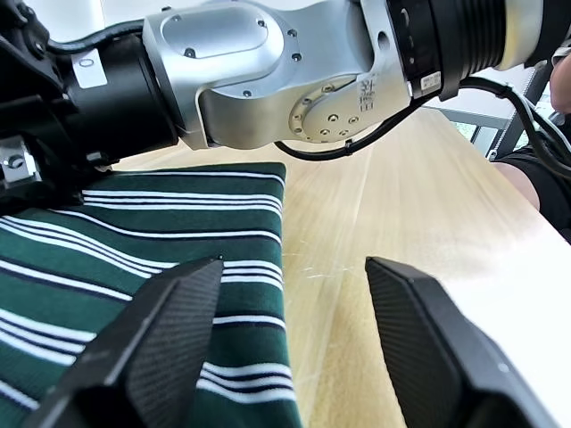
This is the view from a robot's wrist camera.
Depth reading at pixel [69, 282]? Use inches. About 5.0 in from the camera.
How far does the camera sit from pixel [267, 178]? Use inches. Maybe 7.6 in.
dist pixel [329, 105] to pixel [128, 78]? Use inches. Approximately 4.0 in.
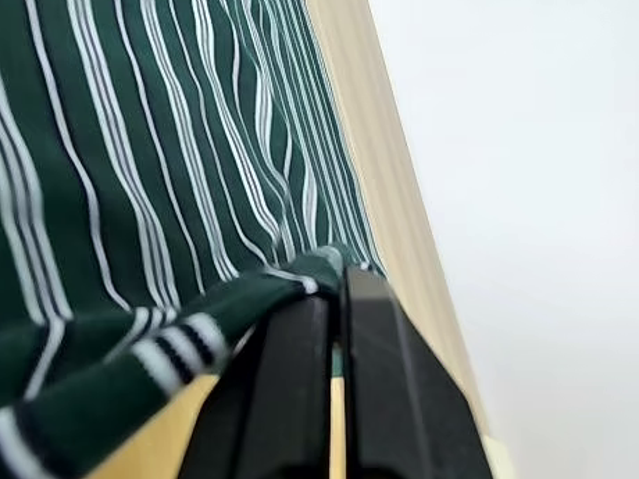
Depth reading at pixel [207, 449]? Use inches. About 2.3 in from the camera.
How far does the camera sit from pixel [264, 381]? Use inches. Maybe 2.5 in.
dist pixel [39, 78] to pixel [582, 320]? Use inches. Approximately 26.7 in.
